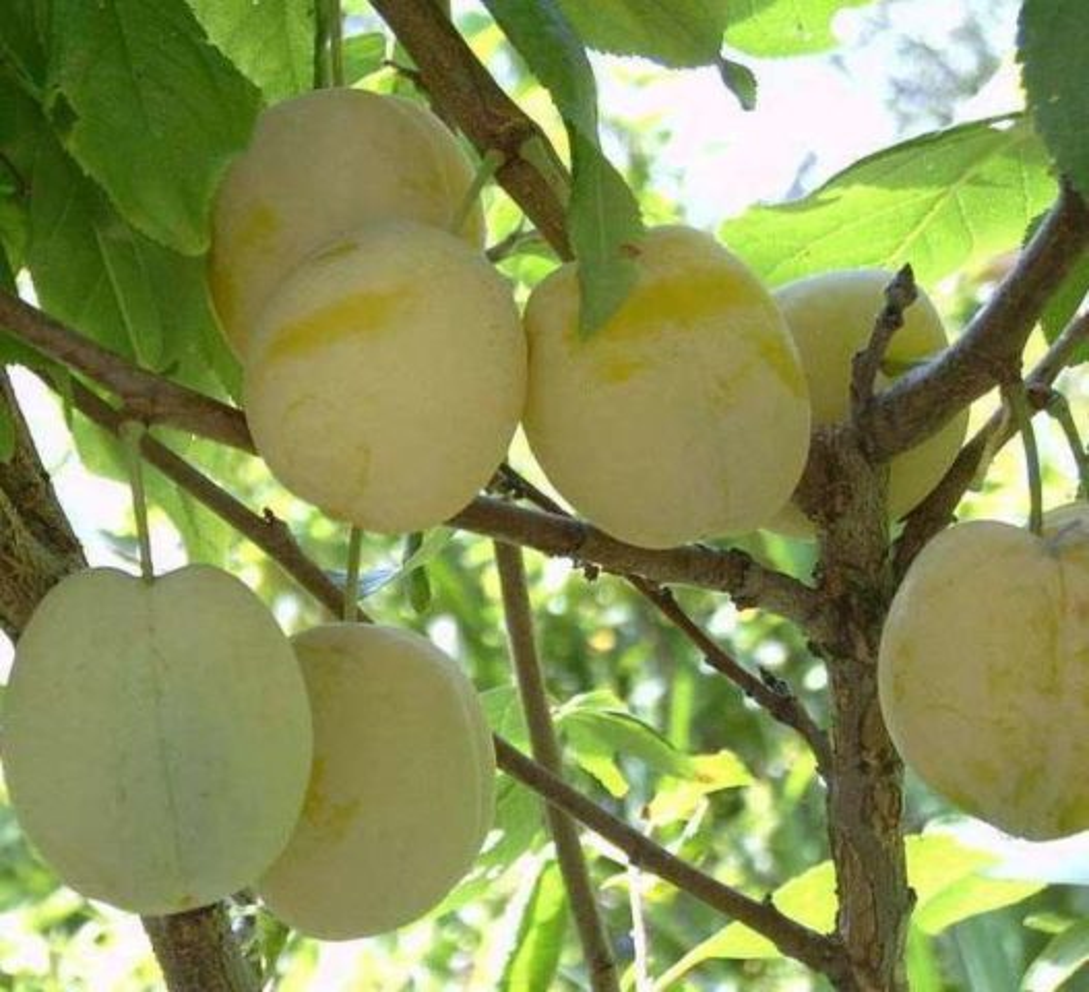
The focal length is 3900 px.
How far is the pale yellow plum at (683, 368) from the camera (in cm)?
53.9
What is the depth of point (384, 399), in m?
0.527
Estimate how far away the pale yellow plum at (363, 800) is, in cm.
55.4
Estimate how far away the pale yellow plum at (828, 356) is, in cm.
62.2
